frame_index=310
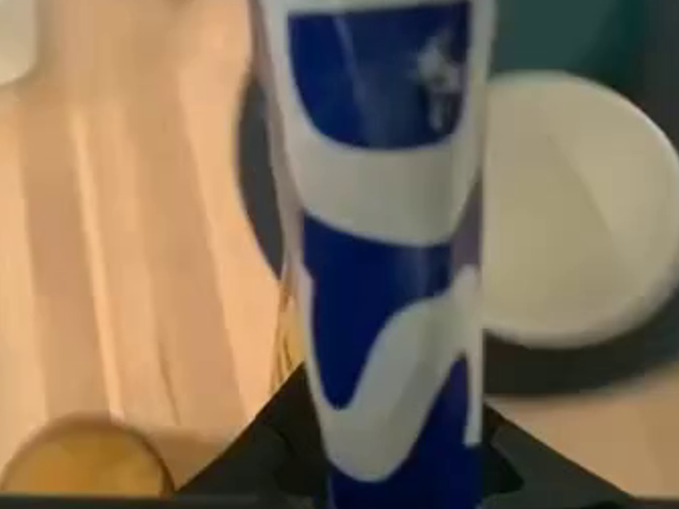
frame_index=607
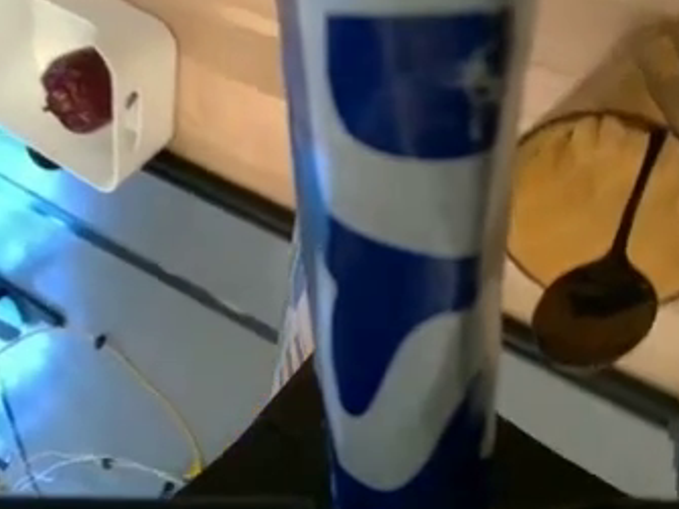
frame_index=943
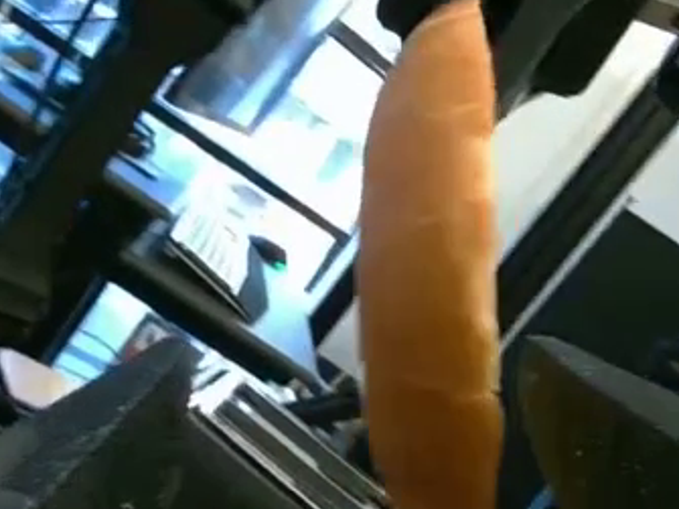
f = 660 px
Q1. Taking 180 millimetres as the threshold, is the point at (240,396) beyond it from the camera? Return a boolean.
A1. True

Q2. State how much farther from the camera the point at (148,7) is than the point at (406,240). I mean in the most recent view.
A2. 312 millimetres

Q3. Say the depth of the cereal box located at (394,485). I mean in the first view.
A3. 61 millimetres

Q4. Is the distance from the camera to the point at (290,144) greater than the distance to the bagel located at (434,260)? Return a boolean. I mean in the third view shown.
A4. True

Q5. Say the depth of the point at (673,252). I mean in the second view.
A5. 284 millimetres

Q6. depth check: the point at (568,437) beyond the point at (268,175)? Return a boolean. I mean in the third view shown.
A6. False

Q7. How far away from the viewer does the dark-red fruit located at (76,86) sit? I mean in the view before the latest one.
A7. 511 millimetres

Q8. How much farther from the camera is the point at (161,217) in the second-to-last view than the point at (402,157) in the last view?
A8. 2017 millimetres

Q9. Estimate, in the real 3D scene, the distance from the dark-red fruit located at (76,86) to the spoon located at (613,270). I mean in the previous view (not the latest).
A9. 423 millimetres

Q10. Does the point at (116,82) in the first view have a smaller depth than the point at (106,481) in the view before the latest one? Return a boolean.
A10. True

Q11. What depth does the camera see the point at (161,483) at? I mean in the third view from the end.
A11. 273 millimetres

